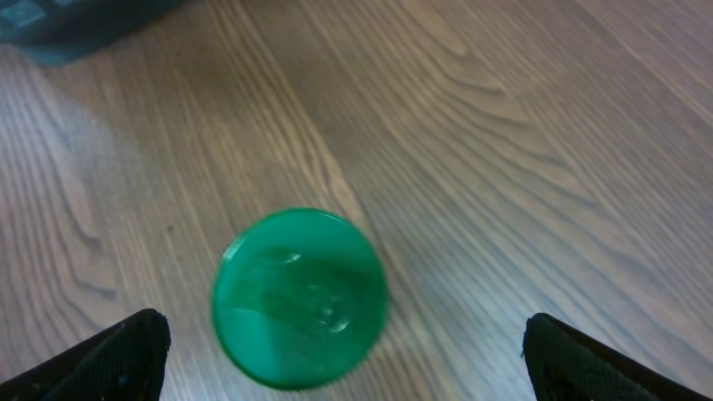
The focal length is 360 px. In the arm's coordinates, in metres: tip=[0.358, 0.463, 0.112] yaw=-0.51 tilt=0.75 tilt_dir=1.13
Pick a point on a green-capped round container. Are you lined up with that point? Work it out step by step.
Green-capped round container: at (301, 293)
Spot straight below the gripper: (359, 328)
Offset right in the picture: about -0.021 m
Offset up in the picture: about 0.012 m
Picture right, in the arm's axes = (cos(yaw), sin(yaw)) = (cos(-0.51), sin(-0.51)) = (0.873, -0.488)
Picture up, in the arm's axes = (-sin(yaw), cos(yaw)) = (0.488, 0.873)
Move = offset right * picture right + offset up * picture up = -0.021 * (0.873, -0.488) + 0.012 * (0.488, 0.873) = (-0.012, 0.021) m
Goal = tip + move = (0.358, 0.463) + (-0.012, 0.021) = (0.346, 0.484) m
Distance to move = sqrt((-0.012)^2 + 0.021^2) = 0.024 m
Lined up (within 0.02 m)? 0.024 >= 0.02, so no
